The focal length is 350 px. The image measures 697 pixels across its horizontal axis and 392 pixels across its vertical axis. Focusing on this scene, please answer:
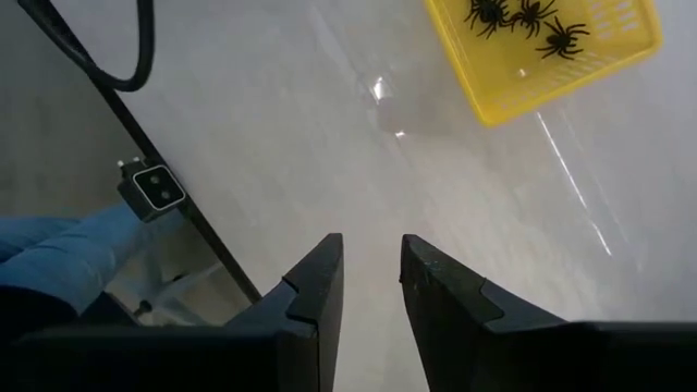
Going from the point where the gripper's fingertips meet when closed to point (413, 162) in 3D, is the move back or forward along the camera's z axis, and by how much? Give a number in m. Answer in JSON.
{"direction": "forward", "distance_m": 0.211}

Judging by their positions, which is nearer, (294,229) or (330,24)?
(330,24)

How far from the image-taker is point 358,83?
12.25 inches

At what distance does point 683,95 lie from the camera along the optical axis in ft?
0.85

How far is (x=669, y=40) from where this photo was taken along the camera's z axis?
253 mm

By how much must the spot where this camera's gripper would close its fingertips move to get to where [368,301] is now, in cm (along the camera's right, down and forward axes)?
(1.3, 9.4, 26.3)

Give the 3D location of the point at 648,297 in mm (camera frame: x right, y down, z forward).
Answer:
(266, 92, 309)

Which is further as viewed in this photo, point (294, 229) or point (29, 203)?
point (29, 203)

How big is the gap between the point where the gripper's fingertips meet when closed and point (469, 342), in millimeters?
48

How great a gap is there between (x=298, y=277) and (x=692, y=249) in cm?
36.5

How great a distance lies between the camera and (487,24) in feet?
0.89

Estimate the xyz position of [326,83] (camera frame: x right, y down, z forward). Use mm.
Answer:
(-18, -99, 318)

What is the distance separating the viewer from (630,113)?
0.889ft

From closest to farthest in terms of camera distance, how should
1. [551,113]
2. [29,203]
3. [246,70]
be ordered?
[551,113], [246,70], [29,203]

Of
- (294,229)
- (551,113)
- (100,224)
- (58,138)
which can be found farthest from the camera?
(58,138)

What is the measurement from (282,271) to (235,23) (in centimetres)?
25.1

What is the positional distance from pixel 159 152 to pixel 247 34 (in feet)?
0.53

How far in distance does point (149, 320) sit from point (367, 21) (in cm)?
146.3

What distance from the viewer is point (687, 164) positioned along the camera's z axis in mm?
272

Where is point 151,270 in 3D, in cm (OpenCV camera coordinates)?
(-75.6, 29.8, 136.5)

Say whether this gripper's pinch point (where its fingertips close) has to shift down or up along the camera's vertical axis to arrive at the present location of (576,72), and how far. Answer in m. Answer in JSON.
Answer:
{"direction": "up", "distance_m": 0.102}

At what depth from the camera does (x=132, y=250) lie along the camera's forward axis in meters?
0.95

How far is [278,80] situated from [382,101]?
99mm

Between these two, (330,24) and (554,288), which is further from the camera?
(554,288)

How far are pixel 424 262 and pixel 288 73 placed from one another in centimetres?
27.9

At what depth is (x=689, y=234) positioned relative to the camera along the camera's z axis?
286 mm

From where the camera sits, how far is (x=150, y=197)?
0.34 m
